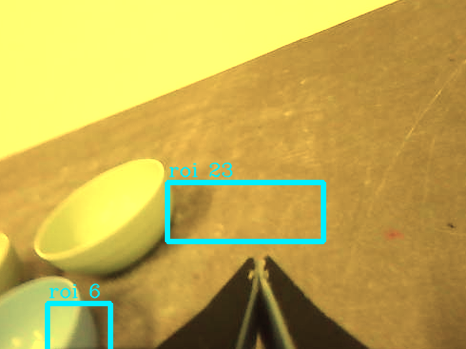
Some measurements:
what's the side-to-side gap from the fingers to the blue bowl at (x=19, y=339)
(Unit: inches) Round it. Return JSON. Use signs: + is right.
{"right_in": -7}
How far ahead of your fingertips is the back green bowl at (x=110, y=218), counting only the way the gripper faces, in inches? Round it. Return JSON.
{"estimate_in": 12}
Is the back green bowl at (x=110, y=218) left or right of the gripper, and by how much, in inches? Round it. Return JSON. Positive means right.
{"right_in": -6}
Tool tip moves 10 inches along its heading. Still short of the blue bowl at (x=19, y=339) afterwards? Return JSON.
{"estimate": false}
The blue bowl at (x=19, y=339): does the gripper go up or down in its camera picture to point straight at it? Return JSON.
{"estimate": "down"}
